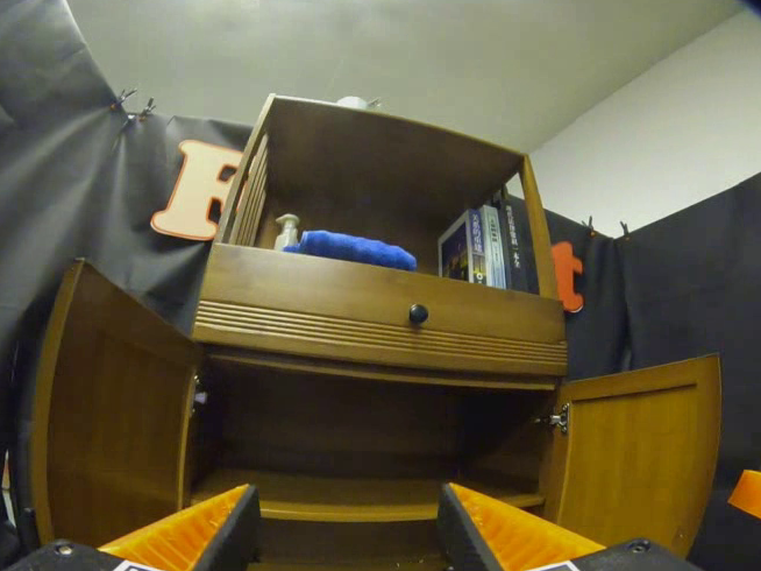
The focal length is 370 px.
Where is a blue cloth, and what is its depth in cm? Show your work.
Position in the image: (329, 245)
Endpoints: (301, 240), (414, 258)
Apparent size = √((414 − 301)² + (258 − 240)²) = 114 px
True size ≈ 16.9 cm
Depth = focal length × true size / apparent size = 370 × 16.9 / 114 = 54.9 cm
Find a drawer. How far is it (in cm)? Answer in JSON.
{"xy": [308, 307], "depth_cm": 45.3}
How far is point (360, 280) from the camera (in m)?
0.482
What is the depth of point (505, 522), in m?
0.102
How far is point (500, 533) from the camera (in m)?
0.097
